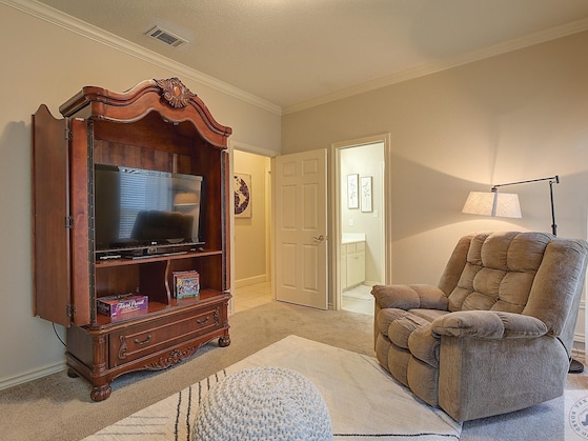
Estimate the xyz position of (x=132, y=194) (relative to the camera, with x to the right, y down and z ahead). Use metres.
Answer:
(-1.25, -0.20, 2.39)

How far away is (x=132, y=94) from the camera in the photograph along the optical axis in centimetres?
212

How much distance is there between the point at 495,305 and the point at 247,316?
2.58 metres

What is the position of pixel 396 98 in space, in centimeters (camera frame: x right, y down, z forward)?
(116, -139, 357)

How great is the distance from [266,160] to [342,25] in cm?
351

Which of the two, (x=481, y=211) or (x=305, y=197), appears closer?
(x=481, y=211)

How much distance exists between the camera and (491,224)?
9.90ft

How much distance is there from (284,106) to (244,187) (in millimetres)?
1634

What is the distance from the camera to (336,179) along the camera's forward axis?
406 centimetres

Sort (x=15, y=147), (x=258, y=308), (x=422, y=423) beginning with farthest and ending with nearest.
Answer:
(x=258, y=308), (x=15, y=147), (x=422, y=423)

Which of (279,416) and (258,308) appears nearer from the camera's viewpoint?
(279,416)

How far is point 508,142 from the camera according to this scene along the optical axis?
293cm

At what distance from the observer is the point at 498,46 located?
294 centimetres

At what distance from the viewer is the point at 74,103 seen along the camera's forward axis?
2040mm

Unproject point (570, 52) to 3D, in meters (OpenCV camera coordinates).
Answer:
(2.32, -1.41, 2.66)

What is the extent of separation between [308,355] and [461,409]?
1257 mm

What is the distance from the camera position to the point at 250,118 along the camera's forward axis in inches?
161

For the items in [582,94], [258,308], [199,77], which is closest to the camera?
[582,94]

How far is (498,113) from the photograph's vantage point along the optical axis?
9.77 ft

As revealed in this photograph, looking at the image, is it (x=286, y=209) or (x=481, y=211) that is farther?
(x=286, y=209)

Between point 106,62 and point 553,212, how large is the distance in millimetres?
3990

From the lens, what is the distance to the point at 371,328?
3.33m

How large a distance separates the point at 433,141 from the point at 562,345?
2150 mm
